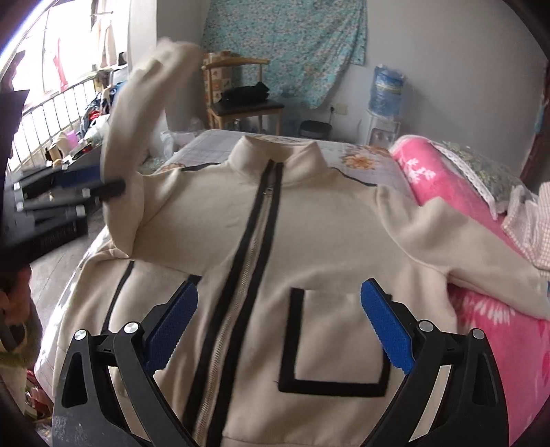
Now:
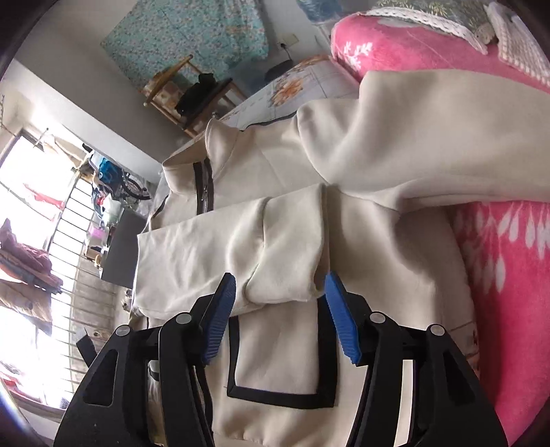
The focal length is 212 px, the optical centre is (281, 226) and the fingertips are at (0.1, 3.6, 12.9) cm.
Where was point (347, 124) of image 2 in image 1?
[411, 217]
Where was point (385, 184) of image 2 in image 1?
[431, 263]
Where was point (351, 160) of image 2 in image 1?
[413, 240]
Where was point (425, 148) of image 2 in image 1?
[454, 254]
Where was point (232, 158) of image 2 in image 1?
[311, 181]
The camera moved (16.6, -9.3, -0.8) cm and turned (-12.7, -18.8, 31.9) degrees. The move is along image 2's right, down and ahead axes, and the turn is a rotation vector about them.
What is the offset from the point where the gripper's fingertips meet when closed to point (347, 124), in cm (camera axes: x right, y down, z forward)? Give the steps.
Match in image 1: (411, 217)
Lens distortion: too large to triangulate
Estimated depth ≈ 20.5 cm
Right of the camera ≈ 7.2 cm
Down from the camera ≈ -11.2 cm
Offset = (right, down, depth) - fingertips = (7.2, -11.2, 20.5) - (0.1, 3.6, 12.9) = (7.1, -14.8, 7.6) cm
Between the fingers? no
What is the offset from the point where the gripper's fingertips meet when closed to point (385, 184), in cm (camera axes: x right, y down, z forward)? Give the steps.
Match in image 1: (431, 263)
Lens distortion: too large to triangulate
Estimated depth ≈ 15.9 cm
Right of the camera ≈ 8.7 cm
Down from the camera ≈ -3.5 cm
Offset = (right, down, depth) - fingertips = (8.7, -3.5, 15.9) - (0.1, 3.6, 12.9) = (8.6, -7.1, 3.0) cm
Between the fingers? no
